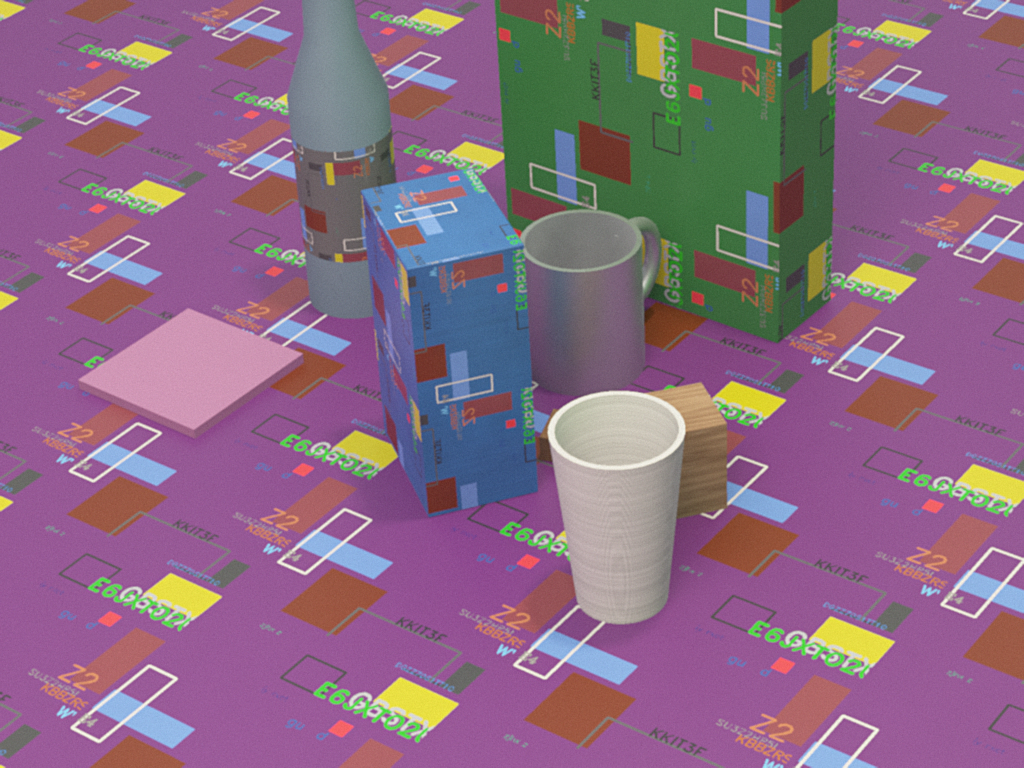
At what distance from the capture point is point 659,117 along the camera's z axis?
4.646 ft

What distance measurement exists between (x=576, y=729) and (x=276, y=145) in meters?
0.64

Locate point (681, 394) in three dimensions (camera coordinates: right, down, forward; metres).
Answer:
(0.090, 0.006, 1.306)

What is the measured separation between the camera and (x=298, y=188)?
146.2cm

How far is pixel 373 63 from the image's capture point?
1.43 meters

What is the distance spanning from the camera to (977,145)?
163.1cm

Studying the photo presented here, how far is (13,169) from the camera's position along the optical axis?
1.67m

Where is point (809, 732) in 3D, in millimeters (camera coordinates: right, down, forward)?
(141, 165, 1162)

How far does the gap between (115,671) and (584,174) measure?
1.449 ft

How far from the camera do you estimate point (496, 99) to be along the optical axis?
1.72 meters

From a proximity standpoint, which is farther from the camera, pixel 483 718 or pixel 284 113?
pixel 284 113

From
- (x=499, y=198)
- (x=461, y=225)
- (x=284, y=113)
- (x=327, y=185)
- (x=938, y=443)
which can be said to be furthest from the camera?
(x=284, y=113)

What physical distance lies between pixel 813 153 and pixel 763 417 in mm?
156

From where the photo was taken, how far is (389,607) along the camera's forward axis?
1.26 metres

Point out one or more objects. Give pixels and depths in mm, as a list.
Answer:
- cup (619,500): 1183 mm
- mug (588,304): 1373 mm

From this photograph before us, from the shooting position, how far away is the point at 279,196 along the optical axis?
162.2 centimetres

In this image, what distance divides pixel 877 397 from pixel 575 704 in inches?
12.13

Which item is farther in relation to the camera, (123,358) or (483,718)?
(123,358)
